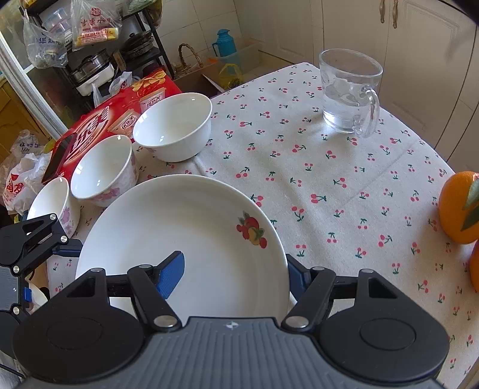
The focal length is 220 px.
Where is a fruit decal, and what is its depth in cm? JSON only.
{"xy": [250, 229], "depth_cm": 14.0}
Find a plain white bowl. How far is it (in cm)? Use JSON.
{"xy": [173, 129], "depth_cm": 31.0}
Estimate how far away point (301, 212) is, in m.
0.222
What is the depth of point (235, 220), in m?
0.145
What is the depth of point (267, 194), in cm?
24.1
